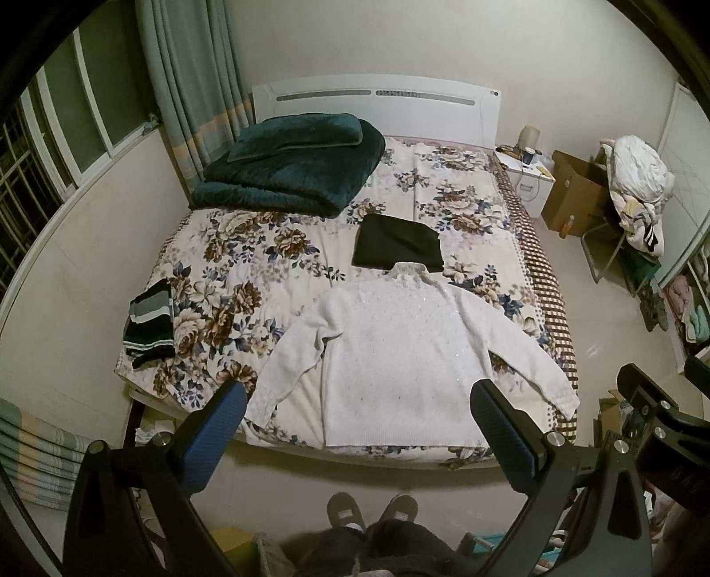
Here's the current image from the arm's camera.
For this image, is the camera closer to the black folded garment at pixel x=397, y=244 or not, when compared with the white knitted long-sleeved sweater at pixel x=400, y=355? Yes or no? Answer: No.
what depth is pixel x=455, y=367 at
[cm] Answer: 71.5
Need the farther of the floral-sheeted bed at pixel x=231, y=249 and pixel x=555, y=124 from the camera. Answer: pixel x=555, y=124
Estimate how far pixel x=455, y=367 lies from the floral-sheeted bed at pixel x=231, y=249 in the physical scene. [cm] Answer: 93.4
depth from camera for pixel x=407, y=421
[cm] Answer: 66.1
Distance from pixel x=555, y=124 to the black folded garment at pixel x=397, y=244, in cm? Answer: 187.6
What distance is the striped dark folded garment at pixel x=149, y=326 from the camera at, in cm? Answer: 76.2
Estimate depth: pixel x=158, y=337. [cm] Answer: 74.5
